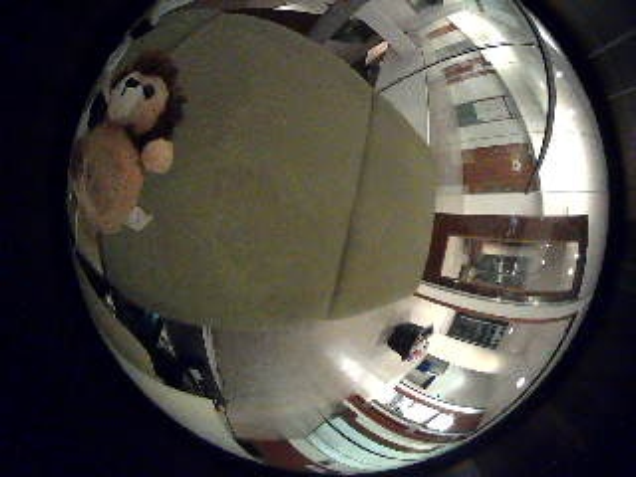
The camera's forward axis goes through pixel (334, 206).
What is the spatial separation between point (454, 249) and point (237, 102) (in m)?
1.913

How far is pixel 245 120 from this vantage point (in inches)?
8.32

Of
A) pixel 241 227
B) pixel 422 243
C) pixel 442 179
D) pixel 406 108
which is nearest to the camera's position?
pixel 241 227

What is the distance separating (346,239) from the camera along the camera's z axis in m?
0.350

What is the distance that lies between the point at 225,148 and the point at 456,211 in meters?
1.982

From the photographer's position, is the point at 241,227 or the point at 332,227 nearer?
the point at 241,227

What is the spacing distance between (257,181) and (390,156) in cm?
38.6

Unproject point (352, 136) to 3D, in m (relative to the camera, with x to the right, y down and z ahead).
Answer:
(0.038, -0.165, 0.351)

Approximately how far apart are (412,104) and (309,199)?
3118mm

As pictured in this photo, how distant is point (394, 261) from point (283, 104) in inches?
21.52

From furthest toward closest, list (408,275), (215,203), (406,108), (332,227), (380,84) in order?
(380,84)
(406,108)
(408,275)
(332,227)
(215,203)

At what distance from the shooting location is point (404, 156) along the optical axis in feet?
1.623

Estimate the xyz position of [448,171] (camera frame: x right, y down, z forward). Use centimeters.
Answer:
(137.4, -37.9, 155.8)

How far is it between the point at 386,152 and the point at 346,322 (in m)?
1.188

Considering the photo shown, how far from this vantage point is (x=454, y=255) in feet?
4.194

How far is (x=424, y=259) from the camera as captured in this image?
0.636 m

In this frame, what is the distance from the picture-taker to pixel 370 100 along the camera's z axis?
39.2 cm

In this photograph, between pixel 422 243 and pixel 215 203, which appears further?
pixel 422 243

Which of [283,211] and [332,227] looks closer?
[283,211]

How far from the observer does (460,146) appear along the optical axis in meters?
1.499

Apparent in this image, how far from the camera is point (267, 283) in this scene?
0.240 metres

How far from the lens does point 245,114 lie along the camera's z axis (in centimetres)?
21.0

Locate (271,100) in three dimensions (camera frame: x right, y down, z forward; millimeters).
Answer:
(-127, -195, 234)
